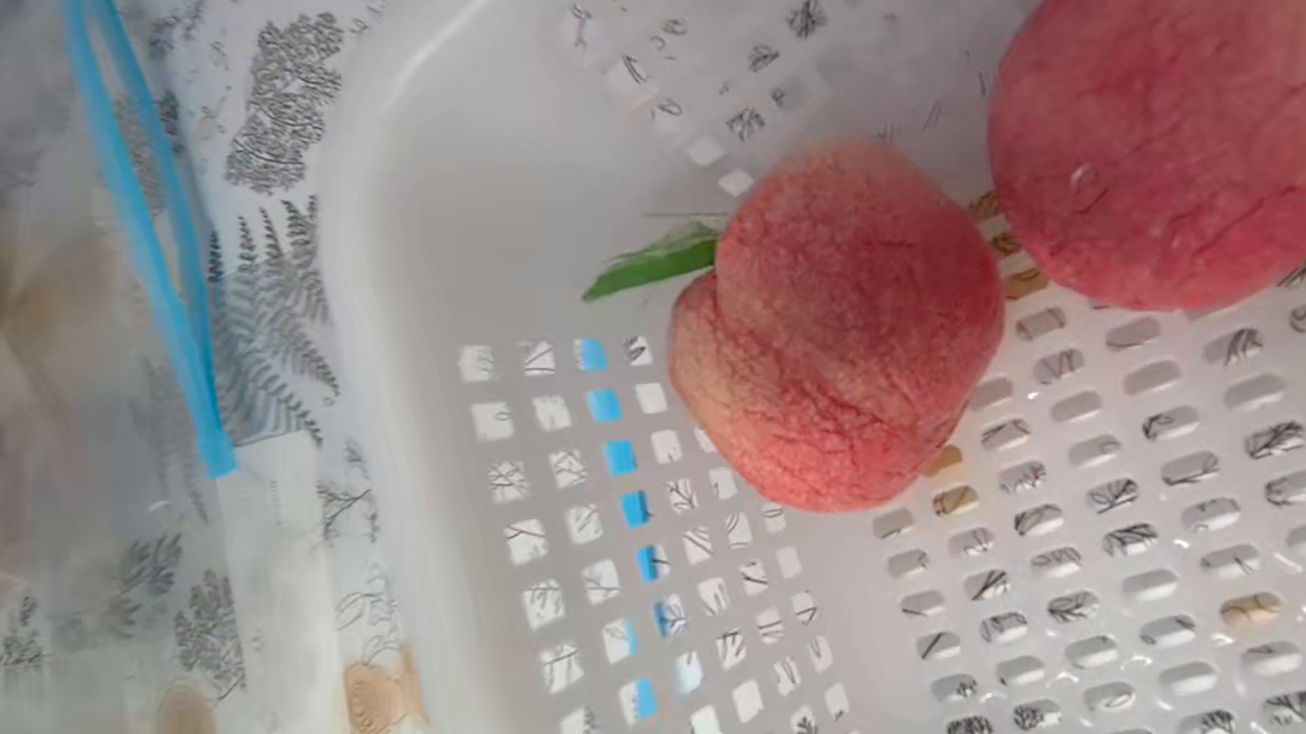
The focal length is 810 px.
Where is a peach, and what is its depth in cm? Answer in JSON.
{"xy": [843, 327], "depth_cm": 14.2}
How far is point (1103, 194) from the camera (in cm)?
13.2
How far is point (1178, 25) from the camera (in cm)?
12.0
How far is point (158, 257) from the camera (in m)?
0.308
